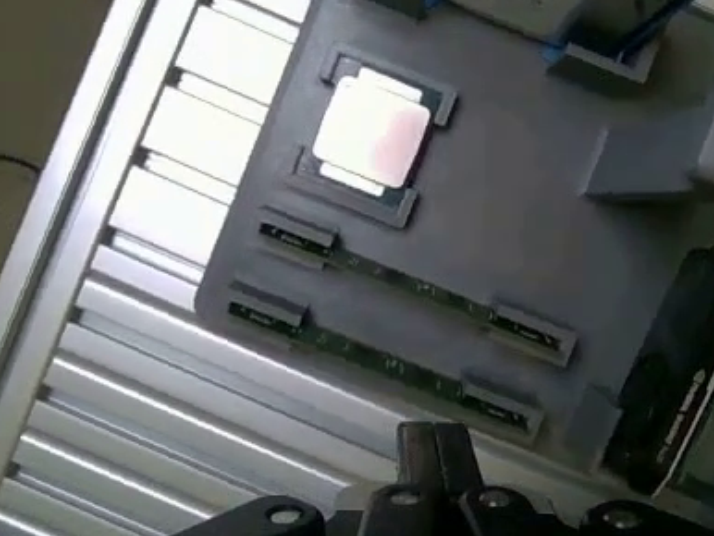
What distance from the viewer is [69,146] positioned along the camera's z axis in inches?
13.09

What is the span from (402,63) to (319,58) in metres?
0.037

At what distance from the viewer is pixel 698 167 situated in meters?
0.186

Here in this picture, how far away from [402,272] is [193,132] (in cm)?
11.5

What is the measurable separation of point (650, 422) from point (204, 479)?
0.199 m

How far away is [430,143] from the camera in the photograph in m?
0.320

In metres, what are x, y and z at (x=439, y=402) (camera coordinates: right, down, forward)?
(0.037, 0.060, 0.331)

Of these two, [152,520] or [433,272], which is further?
[152,520]

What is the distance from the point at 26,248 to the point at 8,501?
4.75 inches

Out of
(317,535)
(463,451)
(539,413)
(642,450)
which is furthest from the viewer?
(539,413)

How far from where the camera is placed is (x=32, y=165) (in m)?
1.187

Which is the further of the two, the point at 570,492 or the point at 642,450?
the point at 570,492

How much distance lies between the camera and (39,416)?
1.133ft

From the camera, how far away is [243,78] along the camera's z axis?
32.9 centimetres

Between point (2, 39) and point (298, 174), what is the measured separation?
3.514ft

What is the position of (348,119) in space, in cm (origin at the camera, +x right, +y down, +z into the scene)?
(-0.3, -6.3, 30.7)

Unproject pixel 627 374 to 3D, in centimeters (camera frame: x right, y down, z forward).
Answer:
(12.1, 4.7, 32.4)

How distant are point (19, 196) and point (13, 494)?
37.89 inches

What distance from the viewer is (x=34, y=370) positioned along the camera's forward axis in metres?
0.343

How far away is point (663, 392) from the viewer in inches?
10.41

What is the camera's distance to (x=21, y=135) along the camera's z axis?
3.888 ft

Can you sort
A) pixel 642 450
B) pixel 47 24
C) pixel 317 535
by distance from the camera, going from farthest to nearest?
pixel 47 24, pixel 642 450, pixel 317 535

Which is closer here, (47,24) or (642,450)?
(642,450)
